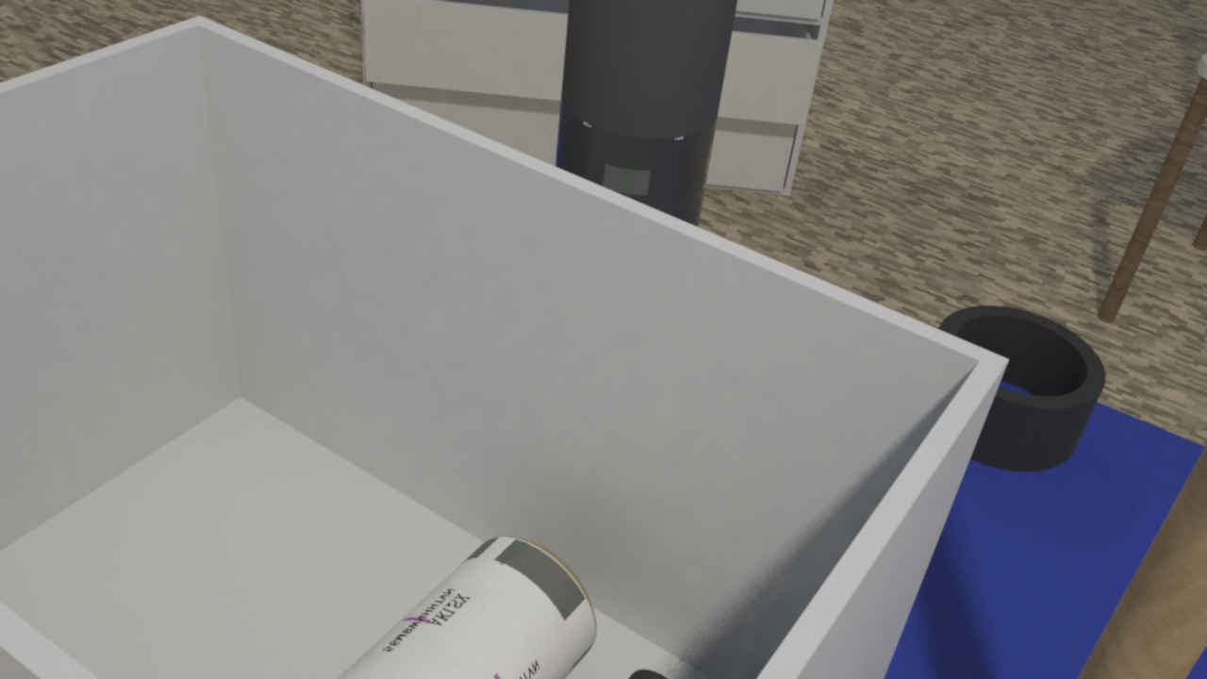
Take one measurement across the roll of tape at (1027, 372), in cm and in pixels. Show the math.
Real span ≈ 10.2 cm
Endpoints: (1011, 308), (1051, 468)
Span in the image = √((1051 - 1011)² + (468 - 308)²) = 165 px
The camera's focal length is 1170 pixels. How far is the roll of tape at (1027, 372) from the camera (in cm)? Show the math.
Distance = focal length × real span / span in the image = 1170 × 10.2 / 165 = 72.3 cm
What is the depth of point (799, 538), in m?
0.46
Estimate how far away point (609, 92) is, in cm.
60.9
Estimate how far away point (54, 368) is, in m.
0.53
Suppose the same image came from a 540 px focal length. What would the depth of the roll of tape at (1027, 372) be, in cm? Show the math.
Distance = focal length × real span / span in the image = 540 × 10.2 / 165 = 33.4 cm
